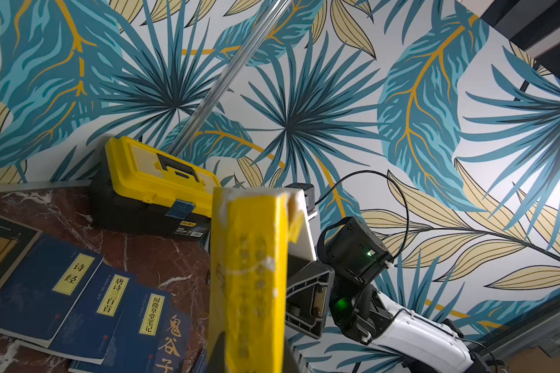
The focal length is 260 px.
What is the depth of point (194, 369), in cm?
56.8
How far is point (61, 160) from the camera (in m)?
0.646
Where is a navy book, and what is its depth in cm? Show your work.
Position in the image: (31, 305)
Endpoints: (12, 273), (70, 309)
Span in the image = sqrt((70 - 12)^2 + (309 - 273)^2) = 68 px
Physical span ≈ 11.4 cm
Distance from the camera = focal length * physical span / span in the image = 260 * 11.4 / 68 = 43.6 cm
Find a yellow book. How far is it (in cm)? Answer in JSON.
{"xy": [260, 216], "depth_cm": 6.2}
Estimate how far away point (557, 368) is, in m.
0.614
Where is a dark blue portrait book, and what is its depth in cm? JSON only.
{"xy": [127, 364], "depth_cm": 45.6}
